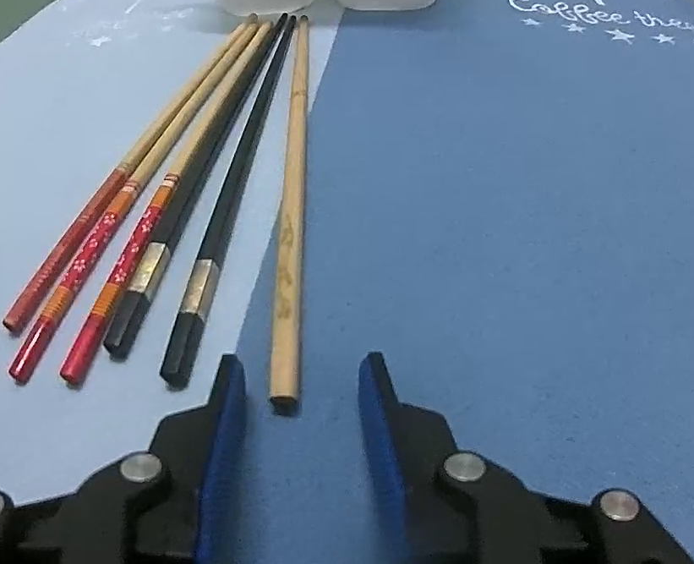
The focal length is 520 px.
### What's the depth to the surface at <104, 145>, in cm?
21.2

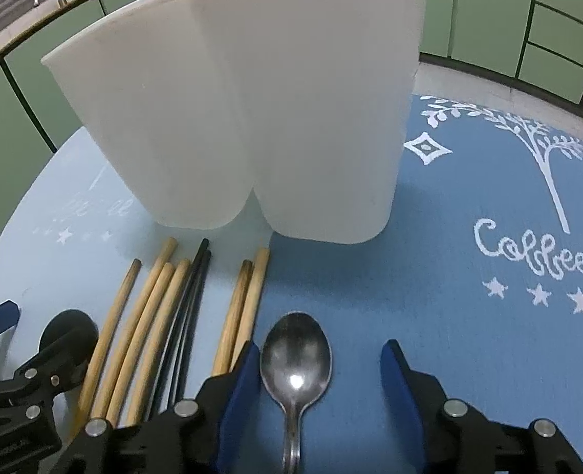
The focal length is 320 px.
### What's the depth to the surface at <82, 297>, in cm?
15.9

